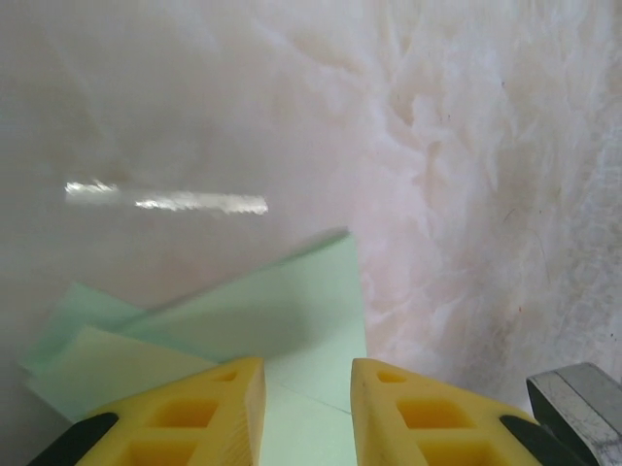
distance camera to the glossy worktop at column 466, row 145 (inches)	5.6
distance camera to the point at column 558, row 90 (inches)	7.6
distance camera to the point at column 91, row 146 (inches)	2.5
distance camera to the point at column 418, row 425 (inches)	2.9
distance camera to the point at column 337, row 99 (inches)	3.8
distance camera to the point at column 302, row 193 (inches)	3.7
